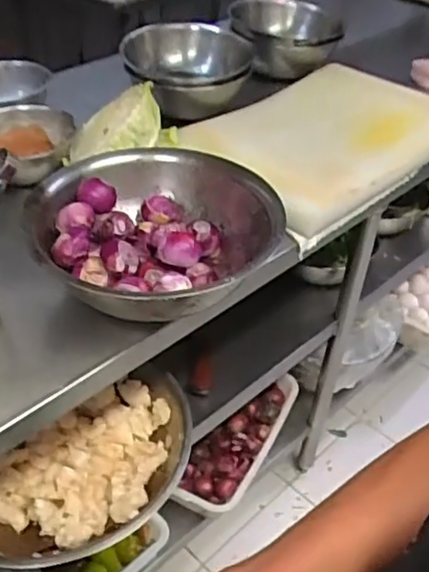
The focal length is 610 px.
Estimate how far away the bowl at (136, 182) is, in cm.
72.3
